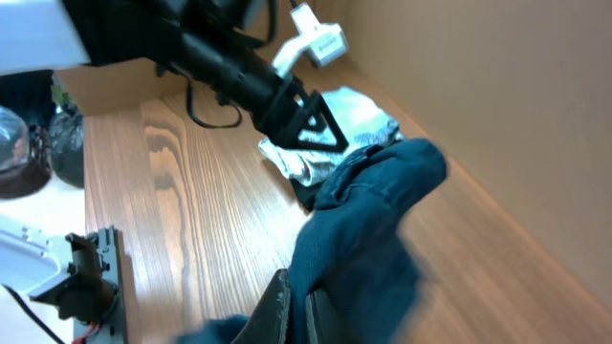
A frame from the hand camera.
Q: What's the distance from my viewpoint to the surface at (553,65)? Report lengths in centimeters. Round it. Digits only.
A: 46
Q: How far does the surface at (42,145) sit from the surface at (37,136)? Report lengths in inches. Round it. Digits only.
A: 3
